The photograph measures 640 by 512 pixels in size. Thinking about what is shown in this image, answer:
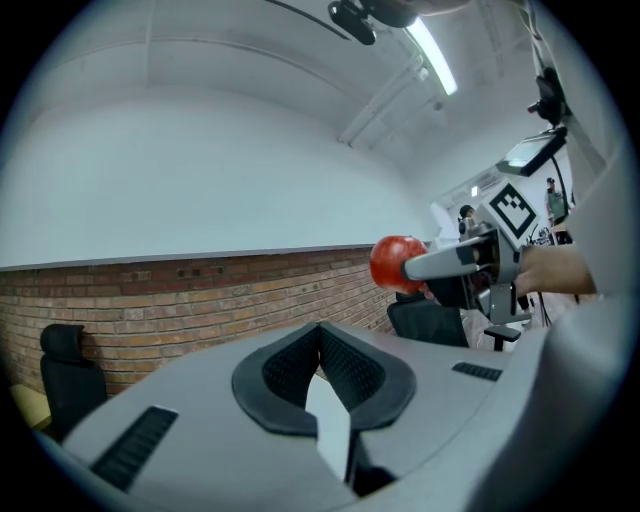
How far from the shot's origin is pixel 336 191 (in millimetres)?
1150

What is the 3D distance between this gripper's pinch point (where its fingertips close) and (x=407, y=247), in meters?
0.126

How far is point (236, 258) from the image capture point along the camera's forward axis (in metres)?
0.734

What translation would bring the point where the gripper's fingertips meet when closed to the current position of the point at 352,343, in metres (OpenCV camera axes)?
(0.011, -0.002, -0.033)

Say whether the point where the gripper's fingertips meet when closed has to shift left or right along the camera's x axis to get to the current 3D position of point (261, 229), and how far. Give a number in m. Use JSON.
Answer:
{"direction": "left", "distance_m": 0.290}

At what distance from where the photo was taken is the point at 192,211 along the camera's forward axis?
0.550 meters

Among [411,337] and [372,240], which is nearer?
[411,337]

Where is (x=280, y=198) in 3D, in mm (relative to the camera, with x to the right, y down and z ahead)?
(-220, -321, 837)

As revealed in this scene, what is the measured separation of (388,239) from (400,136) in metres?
2.923

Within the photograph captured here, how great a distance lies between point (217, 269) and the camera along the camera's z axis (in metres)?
0.667

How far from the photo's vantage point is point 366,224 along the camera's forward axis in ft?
4.031

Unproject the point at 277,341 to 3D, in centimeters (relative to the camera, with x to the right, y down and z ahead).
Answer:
(-2.4, 5.3, 8.1)

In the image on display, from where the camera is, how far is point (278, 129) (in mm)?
1031

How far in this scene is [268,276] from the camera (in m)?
0.801

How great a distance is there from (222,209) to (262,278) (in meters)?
0.406

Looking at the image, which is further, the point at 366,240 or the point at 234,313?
the point at 366,240

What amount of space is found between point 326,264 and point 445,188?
109.40 inches

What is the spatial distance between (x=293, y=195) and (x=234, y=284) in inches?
24.23

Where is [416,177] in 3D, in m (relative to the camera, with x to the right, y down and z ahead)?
(1.897, -1.471, 2.436)

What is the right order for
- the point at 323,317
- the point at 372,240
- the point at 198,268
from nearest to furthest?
the point at 198,268, the point at 323,317, the point at 372,240

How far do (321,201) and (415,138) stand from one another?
2.669m

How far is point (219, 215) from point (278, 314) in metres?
0.580

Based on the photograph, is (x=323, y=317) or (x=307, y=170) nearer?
(x=323, y=317)

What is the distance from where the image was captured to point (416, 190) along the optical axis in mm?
2481

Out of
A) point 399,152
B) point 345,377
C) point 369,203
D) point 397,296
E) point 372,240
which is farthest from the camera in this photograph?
point 399,152

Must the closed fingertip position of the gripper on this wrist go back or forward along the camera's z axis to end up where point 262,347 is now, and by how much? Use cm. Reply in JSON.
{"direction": "back", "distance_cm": 3.6}

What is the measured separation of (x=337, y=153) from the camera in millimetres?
1391
